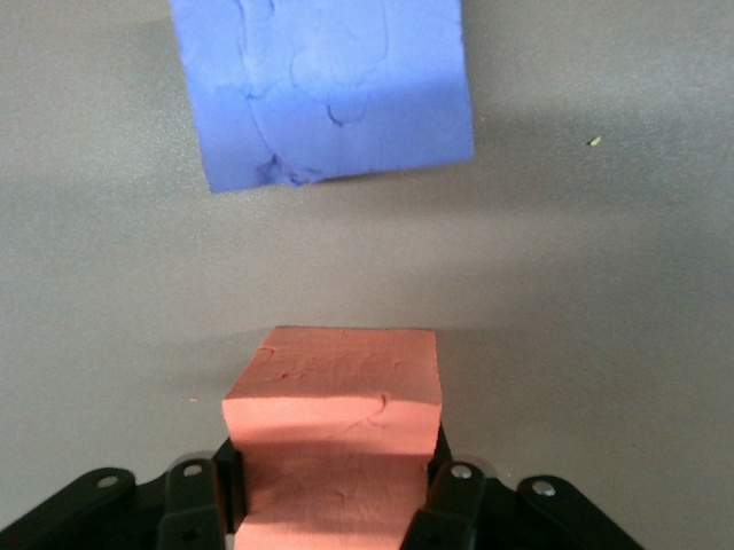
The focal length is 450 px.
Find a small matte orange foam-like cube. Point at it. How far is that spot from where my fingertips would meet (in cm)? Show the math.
Where the fingertips would meet: pixel (342, 447), depth ≈ 16.4 cm
Small matte orange foam-like cube: pixel (333, 409), depth ≈ 12.5 cm
Forward = object depth − fingertip depth = 12.5 − 16.4 = -3.9 cm
Right of the fingertips ≈ 0.0 cm
Down from the fingertips ≈ -2.6 cm
Distance = √(forward² + right² + down²) = √((-3.9)² + 0.0² + (-2.6)²) = 4.7 cm
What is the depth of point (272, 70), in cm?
9.6
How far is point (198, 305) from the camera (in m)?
0.174
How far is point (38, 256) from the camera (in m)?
0.172
